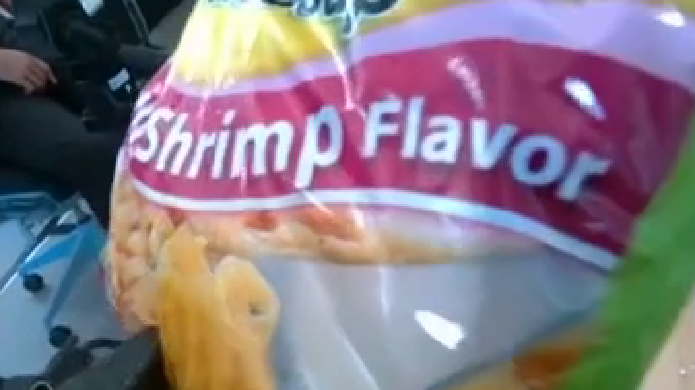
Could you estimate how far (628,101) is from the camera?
0.070 m

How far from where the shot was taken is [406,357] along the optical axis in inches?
2.85

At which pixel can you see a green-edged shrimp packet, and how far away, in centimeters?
(395, 156), 7.7 centimeters

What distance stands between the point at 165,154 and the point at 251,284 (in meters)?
0.030

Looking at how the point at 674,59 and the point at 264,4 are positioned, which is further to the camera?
the point at 264,4

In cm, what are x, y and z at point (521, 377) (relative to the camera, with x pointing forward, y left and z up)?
(7.0, -1.8, -2.0)

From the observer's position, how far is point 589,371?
0.231 feet

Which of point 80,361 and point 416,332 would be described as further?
point 80,361

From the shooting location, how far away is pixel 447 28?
0.077m

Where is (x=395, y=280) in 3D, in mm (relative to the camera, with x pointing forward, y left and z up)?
(74, -5, -10)

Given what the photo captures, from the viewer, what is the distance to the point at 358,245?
76mm

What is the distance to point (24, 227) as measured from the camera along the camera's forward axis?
5.547 ft

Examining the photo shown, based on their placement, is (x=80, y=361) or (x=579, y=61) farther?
(x=80, y=361)

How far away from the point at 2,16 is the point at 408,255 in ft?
5.782

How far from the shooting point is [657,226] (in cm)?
7.0

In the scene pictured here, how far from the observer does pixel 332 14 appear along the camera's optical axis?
0.087 meters

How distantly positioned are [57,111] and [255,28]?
1.631 meters
